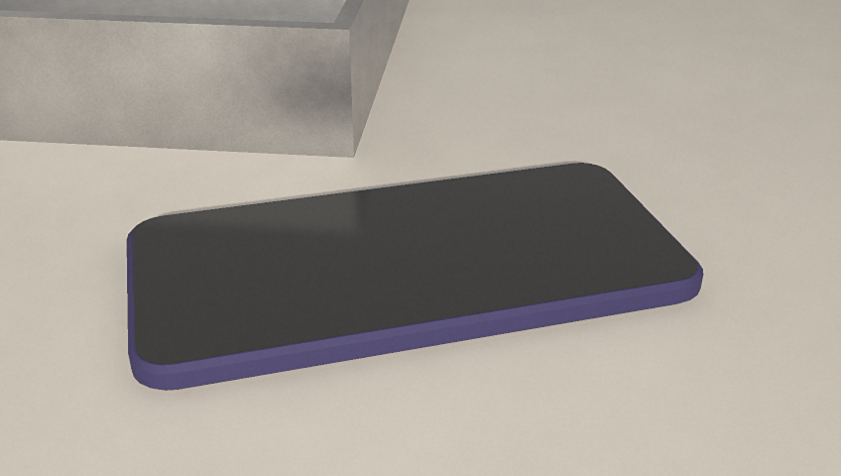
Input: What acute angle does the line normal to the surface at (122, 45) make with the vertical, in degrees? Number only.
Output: 90
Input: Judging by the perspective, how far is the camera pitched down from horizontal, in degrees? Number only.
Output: 32
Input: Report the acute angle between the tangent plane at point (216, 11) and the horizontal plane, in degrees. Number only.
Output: 0
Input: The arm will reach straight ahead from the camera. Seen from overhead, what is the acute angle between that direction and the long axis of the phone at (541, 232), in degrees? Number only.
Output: 74
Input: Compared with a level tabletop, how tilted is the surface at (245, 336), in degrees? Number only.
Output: 0
